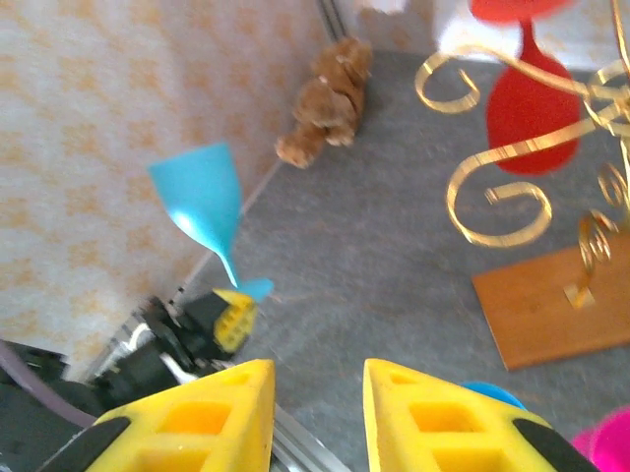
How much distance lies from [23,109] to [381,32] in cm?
66.6

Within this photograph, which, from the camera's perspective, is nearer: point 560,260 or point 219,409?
point 219,409

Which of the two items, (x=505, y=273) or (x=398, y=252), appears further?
(x=398, y=252)

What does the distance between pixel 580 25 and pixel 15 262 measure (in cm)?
92.0

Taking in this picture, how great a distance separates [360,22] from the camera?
82.7 cm

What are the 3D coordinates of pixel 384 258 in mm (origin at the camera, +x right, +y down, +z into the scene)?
(101, 39, 595)

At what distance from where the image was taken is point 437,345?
50.1cm

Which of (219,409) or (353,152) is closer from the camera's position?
(219,409)

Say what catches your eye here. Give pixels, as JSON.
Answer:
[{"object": "teal wine glass", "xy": [199, 193]}]

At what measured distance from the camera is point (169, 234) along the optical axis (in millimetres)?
747

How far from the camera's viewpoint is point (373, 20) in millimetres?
802

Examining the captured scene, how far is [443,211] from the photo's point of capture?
1.953ft

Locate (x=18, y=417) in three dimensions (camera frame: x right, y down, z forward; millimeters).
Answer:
(-190, 117, 242)

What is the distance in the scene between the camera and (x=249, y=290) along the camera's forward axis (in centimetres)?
42.5

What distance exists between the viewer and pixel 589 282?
411mm

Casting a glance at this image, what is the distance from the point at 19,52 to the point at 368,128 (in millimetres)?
547

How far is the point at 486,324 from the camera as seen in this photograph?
0.491 metres

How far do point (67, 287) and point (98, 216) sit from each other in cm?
13.1
